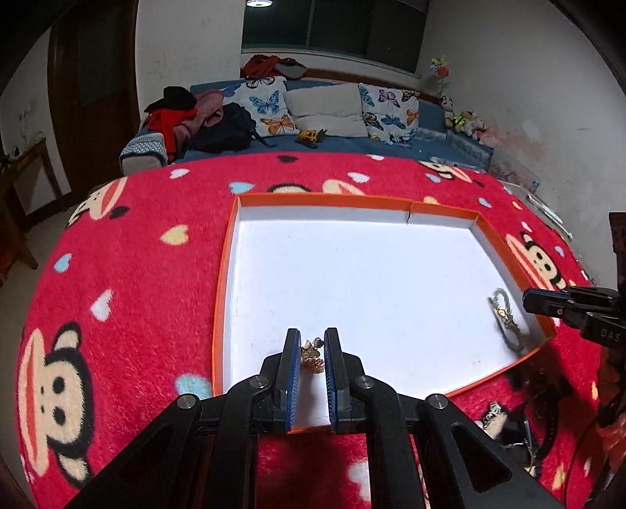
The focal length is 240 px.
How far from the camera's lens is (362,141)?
1423mm

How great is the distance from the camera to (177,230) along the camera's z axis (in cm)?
21.5

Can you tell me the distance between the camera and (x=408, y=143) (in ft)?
5.266

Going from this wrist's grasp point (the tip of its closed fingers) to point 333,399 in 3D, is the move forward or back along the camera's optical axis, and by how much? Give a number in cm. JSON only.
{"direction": "back", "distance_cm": 5.7}

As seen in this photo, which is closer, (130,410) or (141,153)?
(130,410)

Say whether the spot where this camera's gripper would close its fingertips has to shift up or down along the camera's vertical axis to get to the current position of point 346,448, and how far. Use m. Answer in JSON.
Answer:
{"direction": "down", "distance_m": 0.069}

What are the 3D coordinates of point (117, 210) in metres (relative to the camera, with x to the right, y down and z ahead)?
(-0.258, -0.082, 0.231)

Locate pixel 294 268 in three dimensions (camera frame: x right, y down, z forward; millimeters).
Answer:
(-16, -4, 195)

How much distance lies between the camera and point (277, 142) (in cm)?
123.1

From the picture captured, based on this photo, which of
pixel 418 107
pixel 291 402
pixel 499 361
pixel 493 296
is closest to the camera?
pixel 291 402

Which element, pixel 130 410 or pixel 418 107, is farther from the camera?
pixel 418 107

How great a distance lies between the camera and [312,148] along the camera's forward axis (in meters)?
1.210

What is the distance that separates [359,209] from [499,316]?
184 millimetres

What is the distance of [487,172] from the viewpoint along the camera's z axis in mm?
1488

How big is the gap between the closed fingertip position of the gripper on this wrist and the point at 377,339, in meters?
0.057

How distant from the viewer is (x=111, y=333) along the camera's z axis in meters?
0.135

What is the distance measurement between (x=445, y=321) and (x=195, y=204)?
0.282 metres

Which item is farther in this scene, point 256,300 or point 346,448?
point 256,300

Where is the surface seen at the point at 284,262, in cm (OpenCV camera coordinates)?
(-2.4, -0.8, 19.7)

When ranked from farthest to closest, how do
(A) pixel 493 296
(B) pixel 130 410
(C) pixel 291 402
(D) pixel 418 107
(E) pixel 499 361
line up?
(D) pixel 418 107 > (A) pixel 493 296 > (E) pixel 499 361 > (B) pixel 130 410 > (C) pixel 291 402

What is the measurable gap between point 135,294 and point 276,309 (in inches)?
4.88

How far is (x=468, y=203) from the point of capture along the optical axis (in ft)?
1.110

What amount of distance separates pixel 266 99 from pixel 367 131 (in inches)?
30.08

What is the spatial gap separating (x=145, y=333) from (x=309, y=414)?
0.129m

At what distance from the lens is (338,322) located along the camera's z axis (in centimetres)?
16.7

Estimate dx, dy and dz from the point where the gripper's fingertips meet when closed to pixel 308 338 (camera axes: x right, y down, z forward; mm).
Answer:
(-3, 9, 26)

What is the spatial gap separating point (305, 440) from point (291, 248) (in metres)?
0.152
